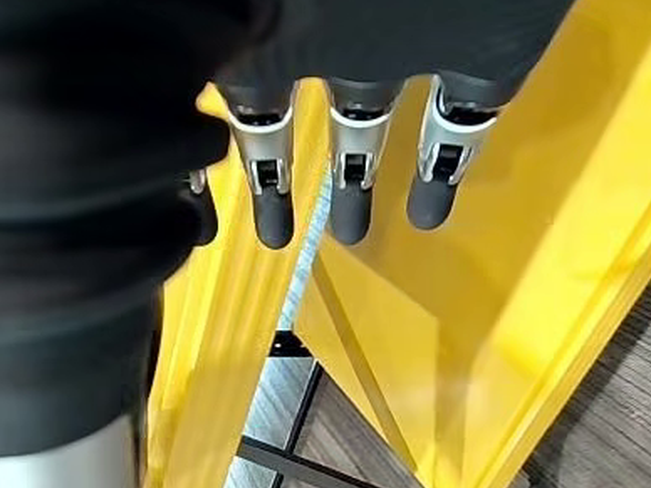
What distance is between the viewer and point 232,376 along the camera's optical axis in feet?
0.947

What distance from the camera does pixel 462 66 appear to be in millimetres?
88

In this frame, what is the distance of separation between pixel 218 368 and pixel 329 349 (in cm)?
52.1

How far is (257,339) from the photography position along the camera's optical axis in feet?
0.939

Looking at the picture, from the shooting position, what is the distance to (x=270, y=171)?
146 millimetres

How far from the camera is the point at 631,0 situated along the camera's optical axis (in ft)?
1.567

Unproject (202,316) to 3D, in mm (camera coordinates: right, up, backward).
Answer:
(-63, -37, -265)

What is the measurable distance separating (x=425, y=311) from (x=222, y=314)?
1.359ft

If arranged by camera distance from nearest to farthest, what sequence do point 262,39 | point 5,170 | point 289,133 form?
point 5,170 < point 262,39 < point 289,133

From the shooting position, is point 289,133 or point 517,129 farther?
point 517,129

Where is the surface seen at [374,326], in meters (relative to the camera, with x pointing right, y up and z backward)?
(0.067, -0.113, -0.715)

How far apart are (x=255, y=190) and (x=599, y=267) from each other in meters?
0.412

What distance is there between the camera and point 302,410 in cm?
108.5

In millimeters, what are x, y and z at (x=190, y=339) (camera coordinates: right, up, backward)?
(-72, -50, -273)

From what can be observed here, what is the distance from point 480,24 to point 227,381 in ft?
0.811

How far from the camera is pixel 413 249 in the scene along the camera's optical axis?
0.670 meters

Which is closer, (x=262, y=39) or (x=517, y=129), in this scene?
(x=262, y=39)

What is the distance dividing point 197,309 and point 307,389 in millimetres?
843

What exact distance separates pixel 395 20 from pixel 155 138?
0.038 meters

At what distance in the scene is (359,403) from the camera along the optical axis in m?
0.720

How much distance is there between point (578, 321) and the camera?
482 millimetres

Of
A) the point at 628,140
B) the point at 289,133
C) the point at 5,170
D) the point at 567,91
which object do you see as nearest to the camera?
the point at 5,170

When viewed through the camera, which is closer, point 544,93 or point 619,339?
point 544,93
